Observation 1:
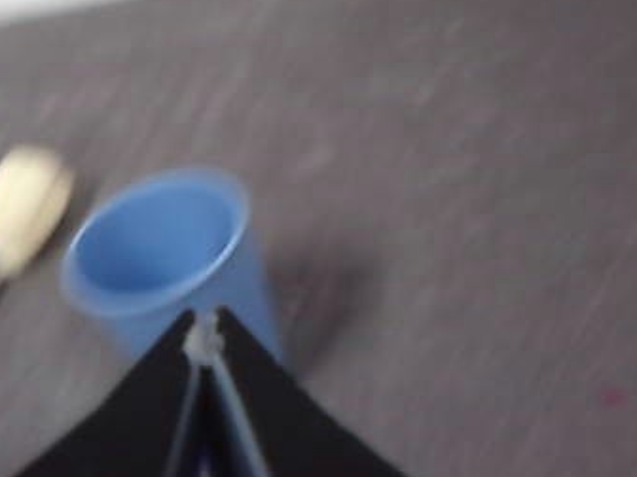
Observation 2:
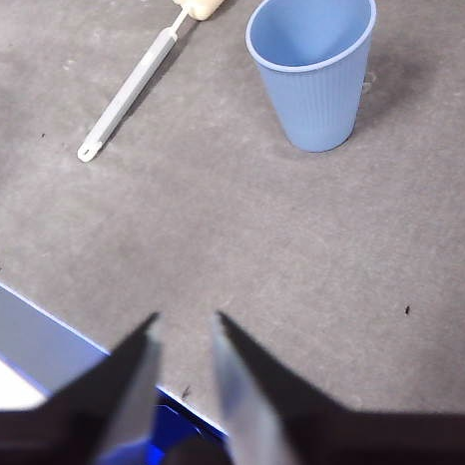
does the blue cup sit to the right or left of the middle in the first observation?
Left.
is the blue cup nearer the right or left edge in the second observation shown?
Right.
